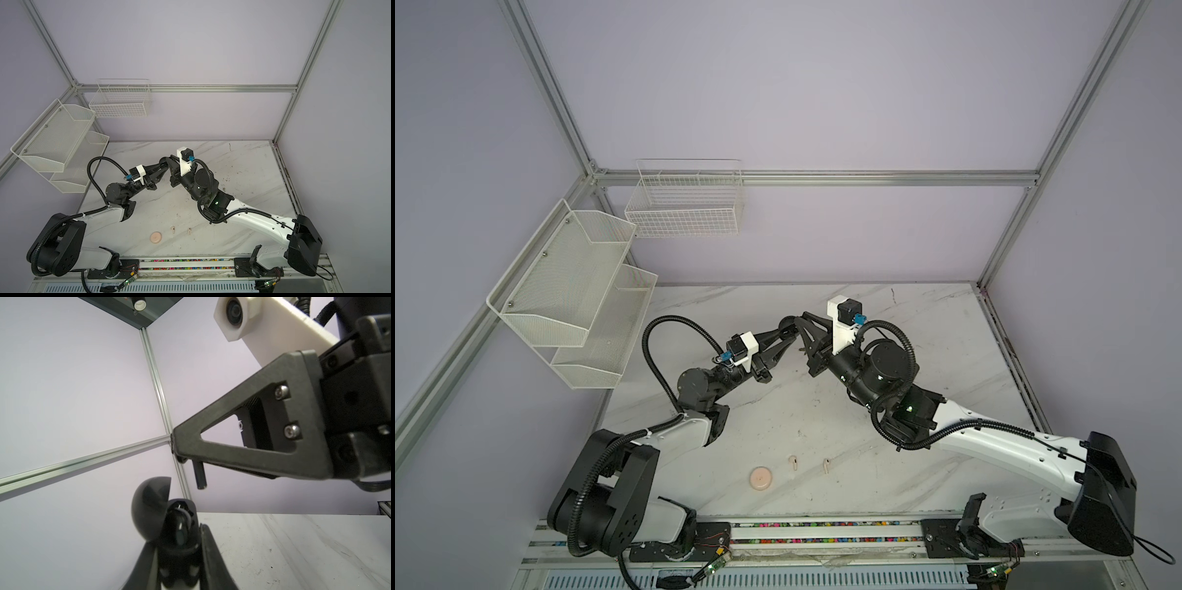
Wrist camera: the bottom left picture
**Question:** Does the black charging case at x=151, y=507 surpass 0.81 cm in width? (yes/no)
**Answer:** Yes

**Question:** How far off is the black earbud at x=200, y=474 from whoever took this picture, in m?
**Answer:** 0.098 m

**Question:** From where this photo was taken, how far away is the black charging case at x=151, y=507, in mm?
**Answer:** 82 mm

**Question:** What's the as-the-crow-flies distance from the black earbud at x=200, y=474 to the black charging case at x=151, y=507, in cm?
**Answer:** 3.3 cm

